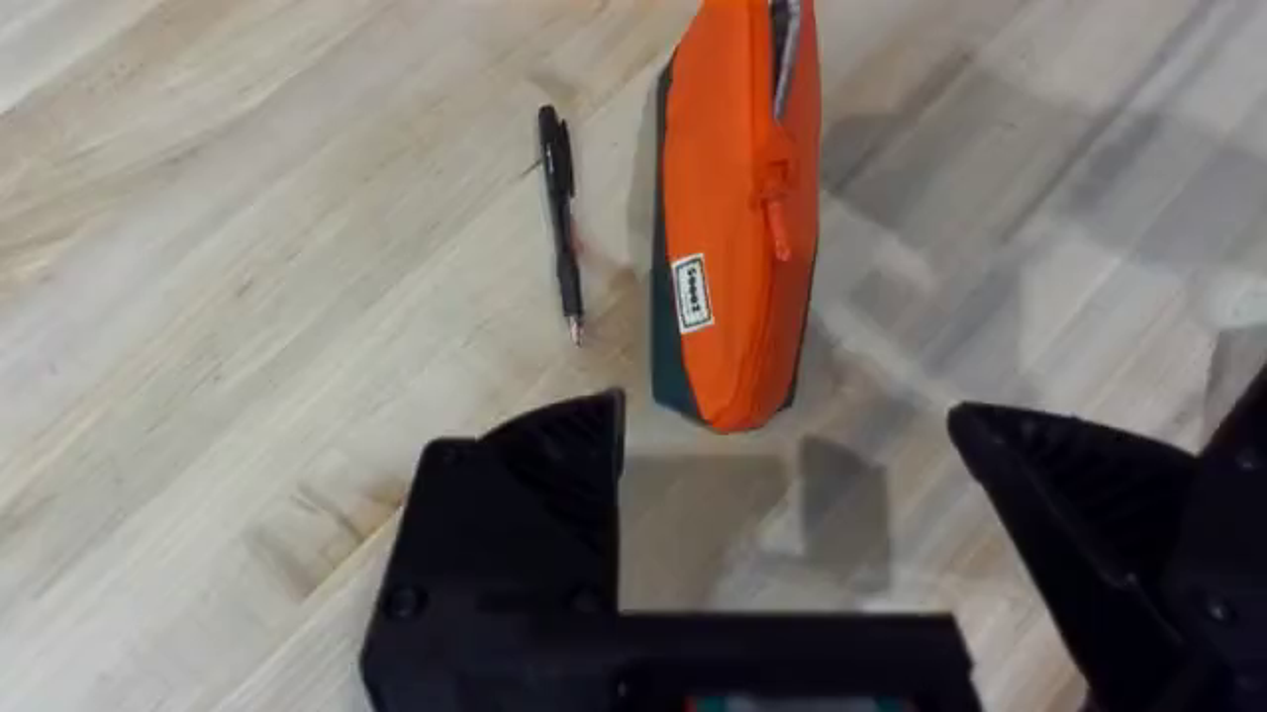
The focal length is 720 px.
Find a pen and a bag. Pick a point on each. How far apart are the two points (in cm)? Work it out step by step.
Pen: at (561, 214), depth ≈ 40.2 cm
Bag: at (731, 218), depth ≈ 32.7 cm
Gap in the image plane ≈ 8.6 cm
Depth gap = 40.2 − 32.7 = 7.5 cm
Total distance = √(gap in the image plane² + depth gap²) = √(8.6² + 7.5²) = 11.4 cm
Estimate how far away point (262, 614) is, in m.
0.35
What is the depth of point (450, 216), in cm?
40.5
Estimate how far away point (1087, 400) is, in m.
0.40
